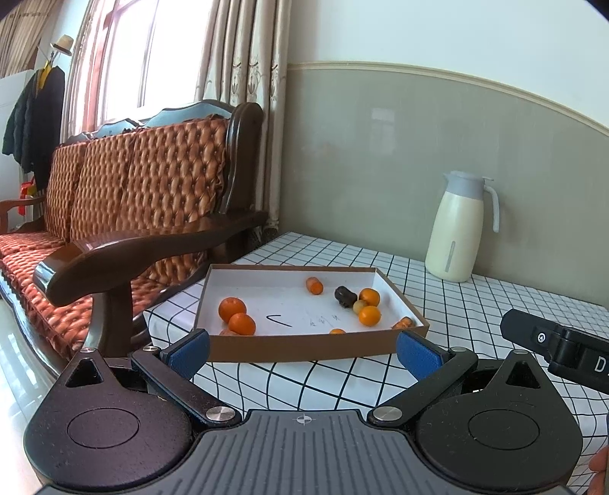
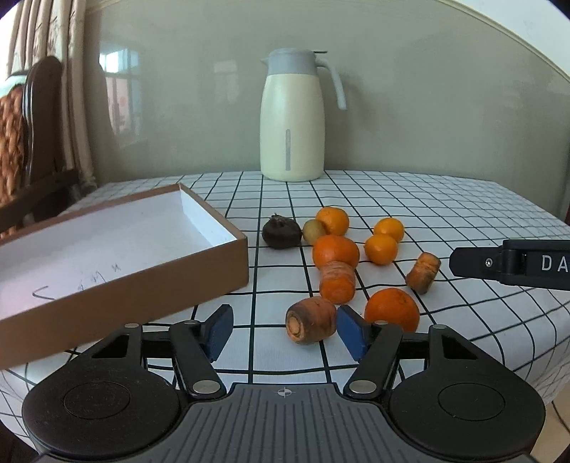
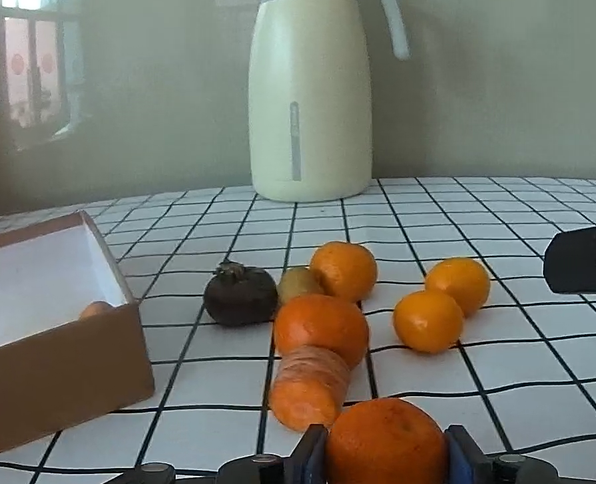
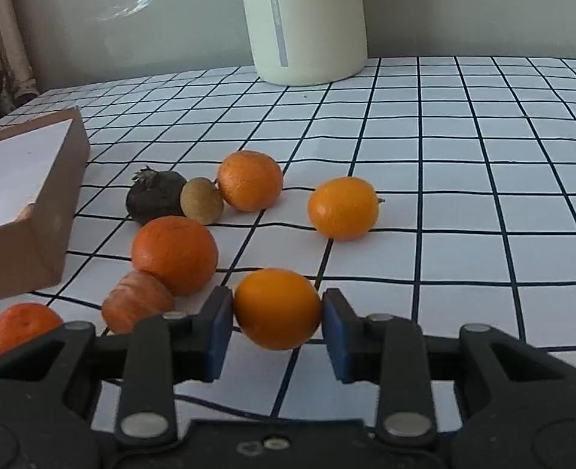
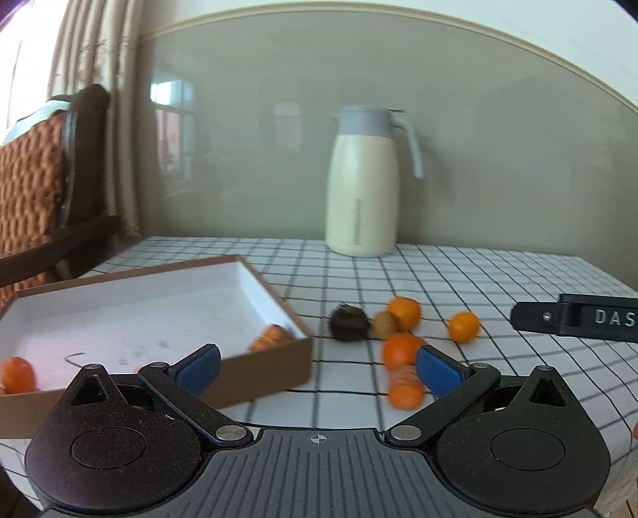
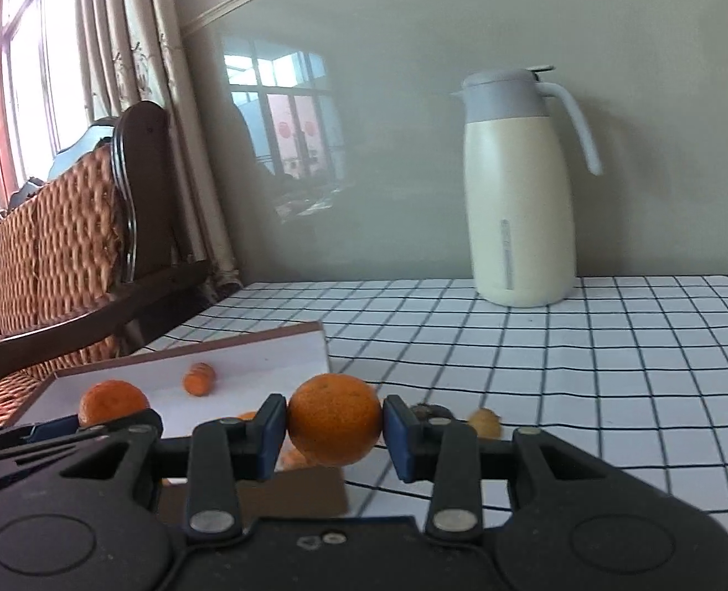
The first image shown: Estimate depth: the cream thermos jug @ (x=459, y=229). 608 millimetres.
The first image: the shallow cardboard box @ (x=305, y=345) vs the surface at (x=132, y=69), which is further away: The surface at (x=132, y=69).
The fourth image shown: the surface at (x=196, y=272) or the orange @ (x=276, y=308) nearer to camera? The orange @ (x=276, y=308).
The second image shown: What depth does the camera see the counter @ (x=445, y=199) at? 446 millimetres.
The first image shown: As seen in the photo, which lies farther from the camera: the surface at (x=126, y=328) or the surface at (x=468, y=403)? The surface at (x=126, y=328).
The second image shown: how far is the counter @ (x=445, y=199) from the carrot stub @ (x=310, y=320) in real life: 437 millimetres.
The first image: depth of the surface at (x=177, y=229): 589 millimetres.
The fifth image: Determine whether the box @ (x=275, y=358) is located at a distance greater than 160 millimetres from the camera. Yes.
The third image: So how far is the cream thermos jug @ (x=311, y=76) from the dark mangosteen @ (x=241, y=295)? 290 millimetres.
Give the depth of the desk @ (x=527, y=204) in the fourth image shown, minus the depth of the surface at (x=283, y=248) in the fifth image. -327 millimetres.
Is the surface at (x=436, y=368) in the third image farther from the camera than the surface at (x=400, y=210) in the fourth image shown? No.
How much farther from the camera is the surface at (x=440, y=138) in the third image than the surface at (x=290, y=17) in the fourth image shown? 205 millimetres.
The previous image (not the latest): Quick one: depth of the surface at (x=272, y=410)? 200 millimetres.
